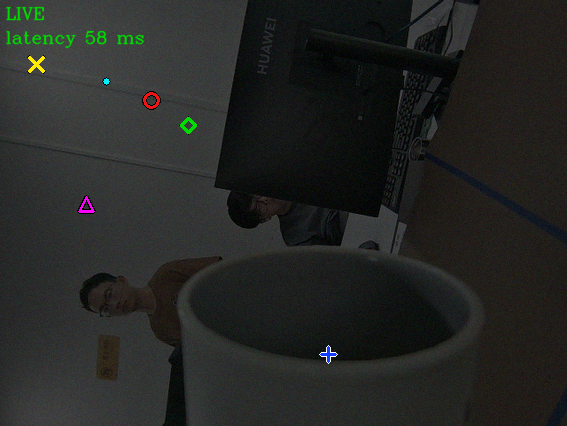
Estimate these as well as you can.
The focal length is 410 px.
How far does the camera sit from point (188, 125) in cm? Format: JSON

{"estimate_cm": 252}

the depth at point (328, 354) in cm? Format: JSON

{"estimate_cm": 16}

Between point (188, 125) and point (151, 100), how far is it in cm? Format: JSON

{"estimate_cm": 26}

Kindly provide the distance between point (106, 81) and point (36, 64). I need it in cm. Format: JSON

{"estimate_cm": 39}

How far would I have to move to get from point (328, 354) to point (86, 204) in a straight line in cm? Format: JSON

{"estimate_cm": 280}

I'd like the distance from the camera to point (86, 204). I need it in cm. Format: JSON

{"estimate_cm": 264}

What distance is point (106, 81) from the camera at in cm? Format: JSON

{"estimate_cm": 241}

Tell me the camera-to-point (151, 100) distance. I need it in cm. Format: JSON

{"estimate_cm": 246}

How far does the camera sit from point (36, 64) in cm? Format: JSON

{"estimate_cm": 235}

